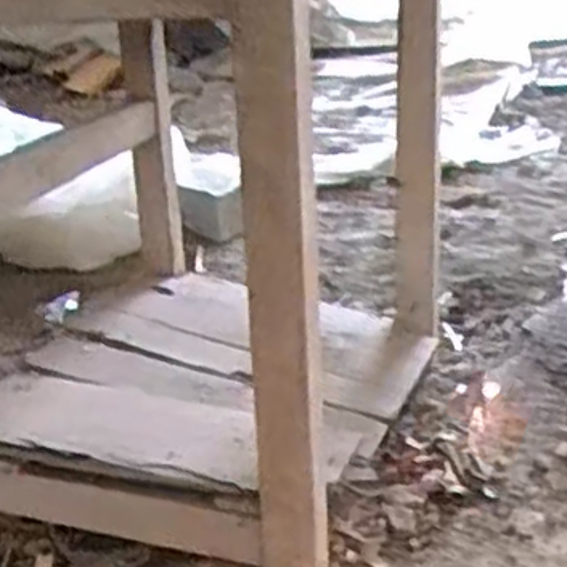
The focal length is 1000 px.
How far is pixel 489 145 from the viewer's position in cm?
259.1

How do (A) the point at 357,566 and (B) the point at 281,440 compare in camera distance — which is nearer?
(B) the point at 281,440

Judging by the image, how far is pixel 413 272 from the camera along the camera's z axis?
1.395 meters

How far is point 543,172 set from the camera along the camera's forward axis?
2325mm

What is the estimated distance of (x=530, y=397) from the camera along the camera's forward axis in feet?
4.406

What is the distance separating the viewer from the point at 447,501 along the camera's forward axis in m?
1.155

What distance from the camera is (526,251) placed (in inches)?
72.85

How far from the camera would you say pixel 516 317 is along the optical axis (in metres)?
1.602

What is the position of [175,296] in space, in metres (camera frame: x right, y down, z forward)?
(-0.156, 0.019, 1.439)

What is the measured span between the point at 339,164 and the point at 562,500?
1.357 metres

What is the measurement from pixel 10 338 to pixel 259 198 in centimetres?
95.5

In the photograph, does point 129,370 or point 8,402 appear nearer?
point 8,402

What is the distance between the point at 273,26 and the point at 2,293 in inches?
45.00

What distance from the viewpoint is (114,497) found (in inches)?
42.51

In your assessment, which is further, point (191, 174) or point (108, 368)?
point (191, 174)

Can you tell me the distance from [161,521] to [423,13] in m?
0.691

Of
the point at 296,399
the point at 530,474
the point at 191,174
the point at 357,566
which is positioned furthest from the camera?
the point at 191,174

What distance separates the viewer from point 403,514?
1.127 m

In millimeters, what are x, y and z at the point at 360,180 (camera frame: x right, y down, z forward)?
(179, -240, 2369)

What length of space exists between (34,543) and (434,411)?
0.554 metres

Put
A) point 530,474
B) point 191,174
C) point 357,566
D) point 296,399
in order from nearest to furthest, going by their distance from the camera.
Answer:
point 296,399 → point 357,566 → point 530,474 → point 191,174

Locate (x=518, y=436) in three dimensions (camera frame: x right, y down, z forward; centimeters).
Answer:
(29.2, 19.1, 126.6)

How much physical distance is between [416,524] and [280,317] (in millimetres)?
377
